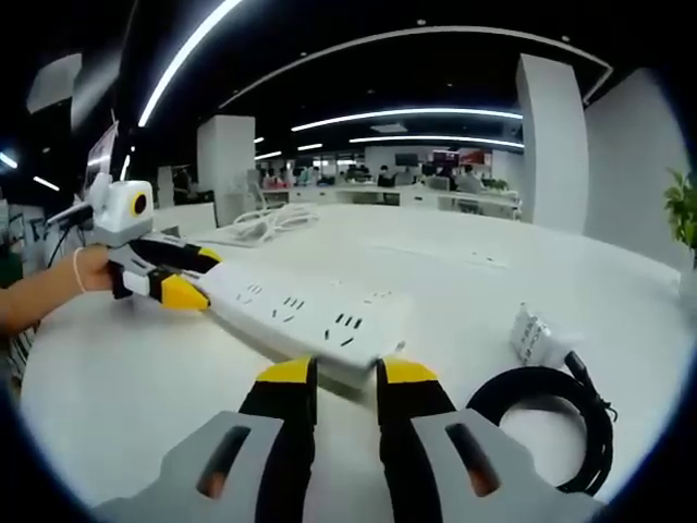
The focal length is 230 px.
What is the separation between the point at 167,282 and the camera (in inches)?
5.64

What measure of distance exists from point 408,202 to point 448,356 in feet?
7.374

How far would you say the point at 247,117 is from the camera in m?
3.737

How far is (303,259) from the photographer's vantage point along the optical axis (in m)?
0.339

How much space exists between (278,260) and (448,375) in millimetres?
283

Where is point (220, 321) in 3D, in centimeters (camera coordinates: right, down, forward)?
(-11.6, 5.7, 18.4)

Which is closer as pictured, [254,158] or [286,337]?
[286,337]

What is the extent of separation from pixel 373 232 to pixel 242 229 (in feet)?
0.963

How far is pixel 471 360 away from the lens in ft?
0.431

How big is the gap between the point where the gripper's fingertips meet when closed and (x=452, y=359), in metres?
0.063

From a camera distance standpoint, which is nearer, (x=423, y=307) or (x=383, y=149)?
(x=423, y=307)

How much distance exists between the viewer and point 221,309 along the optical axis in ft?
0.554

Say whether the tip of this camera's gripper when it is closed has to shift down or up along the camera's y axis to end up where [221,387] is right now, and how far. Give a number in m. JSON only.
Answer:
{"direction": "down", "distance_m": 0.026}

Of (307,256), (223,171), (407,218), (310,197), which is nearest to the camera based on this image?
(307,256)

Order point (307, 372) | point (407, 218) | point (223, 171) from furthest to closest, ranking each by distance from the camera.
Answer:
1. point (223, 171)
2. point (407, 218)
3. point (307, 372)

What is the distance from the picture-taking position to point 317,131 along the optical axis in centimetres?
470.0

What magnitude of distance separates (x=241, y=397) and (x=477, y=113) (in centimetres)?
491.7

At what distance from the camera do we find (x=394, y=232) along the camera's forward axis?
49.2 centimetres

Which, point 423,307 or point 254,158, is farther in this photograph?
point 254,158

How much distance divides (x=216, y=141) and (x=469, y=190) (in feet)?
14.784

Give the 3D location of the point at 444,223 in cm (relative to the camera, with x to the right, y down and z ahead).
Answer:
(27.1, -10.0, 59.0)

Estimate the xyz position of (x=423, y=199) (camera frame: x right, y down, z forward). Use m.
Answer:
(0.764, -0.604, 2.165)

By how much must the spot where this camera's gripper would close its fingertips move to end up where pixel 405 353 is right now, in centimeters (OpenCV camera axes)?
(2.9, 0.9, 1.7)

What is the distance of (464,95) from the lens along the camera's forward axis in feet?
9.478

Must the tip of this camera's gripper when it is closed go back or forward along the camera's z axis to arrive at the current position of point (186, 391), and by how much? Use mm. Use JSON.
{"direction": "back", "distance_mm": 23}

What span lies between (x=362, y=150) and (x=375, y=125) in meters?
0.670

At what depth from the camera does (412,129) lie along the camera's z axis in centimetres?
433.9
